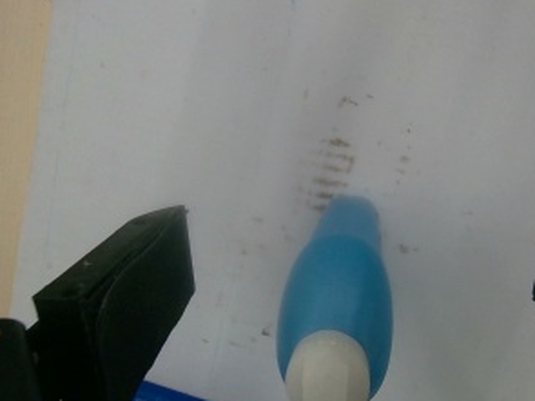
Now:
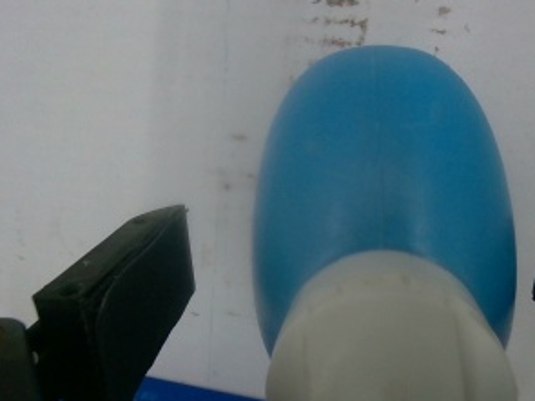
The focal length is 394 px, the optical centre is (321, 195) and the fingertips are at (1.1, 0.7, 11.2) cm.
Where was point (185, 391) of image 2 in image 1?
[189, 400]
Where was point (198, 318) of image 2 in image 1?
[207, 344]
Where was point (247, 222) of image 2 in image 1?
[254, 278]
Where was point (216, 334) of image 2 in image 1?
[220, 358]
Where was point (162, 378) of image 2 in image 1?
[170, 387]
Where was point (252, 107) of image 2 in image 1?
[270, 202]
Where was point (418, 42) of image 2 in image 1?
[386, 175]
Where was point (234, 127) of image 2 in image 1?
[256, 213]
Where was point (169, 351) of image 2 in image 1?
[180, 367]
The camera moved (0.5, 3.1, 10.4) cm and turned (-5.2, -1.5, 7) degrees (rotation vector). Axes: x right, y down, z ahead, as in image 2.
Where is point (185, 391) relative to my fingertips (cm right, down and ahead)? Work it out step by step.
In image 1: (189, 400)
Lens distortion: small
With the camera's turn undone = (189, 400) rotated by (5.2, 1.5, -7) degrees = (228, 368)
Disparity in x = 228 − 185 = 43 px
Pixels from centre = 228 − 321 = -93 px
Depth = (focal length × move right − pixels from centre × move ahead) / disparity = (394 × 0.5 − (-93) × 10.4) / 43 = (197 − (-967.2)) / 43 = 1164.2 / 43 = 27.1 cm
Right of the camera = (x − centre x) × depth / focal length = (185 − 321) × 27.1 / 394 = -9.4 cm
Down from the camera = (y − centre y) × depth / focal length = (391 − 195) × 27.1 / 394 = 13.5 cm
From the fingertips = (right, down, depth) − fingertips = (-9.4, 13.5, 27.1) − (1.1, 0.7, 11.2) = (-10.5, 12.8, 15.9) cm
Between the fingers? no
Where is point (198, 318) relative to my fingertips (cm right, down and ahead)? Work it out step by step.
In image 1: (207, 344)
Lens distortion: small
With the camera's turn undone = (207, 344) rotated by (5.2, 1.5, -7) degrees = (237, 315)
Disparity in x = 237 − 198 = 39 px
Pixels from centre = 237 − 321 = -84 px
Depth = (focal length × move right − pixels from centre × move ahead) / disparity = (394 × 0.5 − (-84) × 10.4) / 39 = (197 − (-873.6)) / 39 = 1070.6 / 39 = 27.5 cm
Right of the camera = (x − centre x) × depth / focal length = (198 − 321) × 27.5 / 394 = -8.6 cm
Down from the camera = (y − centre y) × depth / focal length = (318 − 195) × 27.5 / 394 = 8.6 cm
From the fingertips = (right, down, depth) − fingertips = (-8.6, 8.6, 27.5) − (1.1, 0.7, 11.2) = (-9.7, 7.9, 16.3) cm
Between the fingers? no
